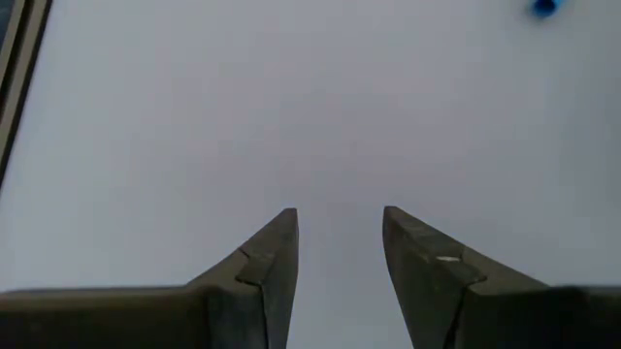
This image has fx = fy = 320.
**Question:** The surface at (x=582, y=179) and the surface at (x=63, y=121): how much farther off is the second one?
**Answer:** 0.036 m

**Question:** What is the distance between the surface at (x=274, y=209) and the surface at (x=63, y=121), measured point to point?
**Answer:** 0.129 m

**Question:** So is the surface at (x=44, y=132) further from the camera than 0.3 m, would you say? Reply YES or NO.
**Answer:** NO

